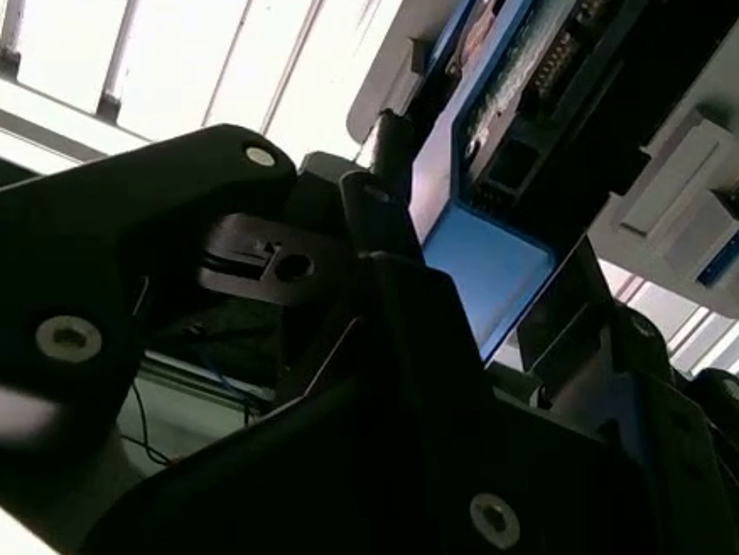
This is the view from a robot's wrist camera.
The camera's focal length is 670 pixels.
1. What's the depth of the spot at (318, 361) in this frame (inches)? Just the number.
3.8
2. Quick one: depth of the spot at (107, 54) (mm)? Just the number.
261
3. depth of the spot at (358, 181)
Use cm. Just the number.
11.8
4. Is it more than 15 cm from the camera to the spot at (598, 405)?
nope
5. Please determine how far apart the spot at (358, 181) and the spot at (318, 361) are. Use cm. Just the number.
3.6
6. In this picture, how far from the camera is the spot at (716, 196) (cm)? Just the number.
26.0
